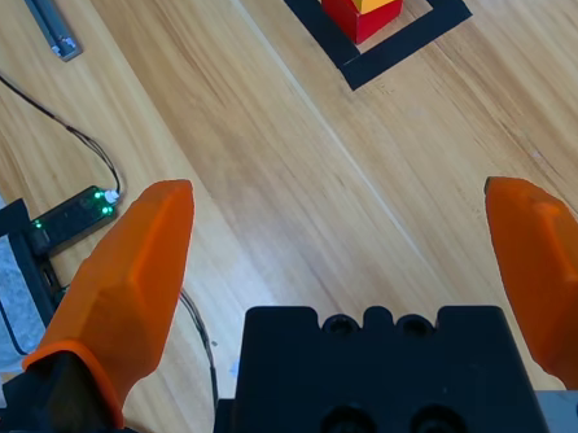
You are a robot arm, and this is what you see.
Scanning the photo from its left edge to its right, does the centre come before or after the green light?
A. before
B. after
B
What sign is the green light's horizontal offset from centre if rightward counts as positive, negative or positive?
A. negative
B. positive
A
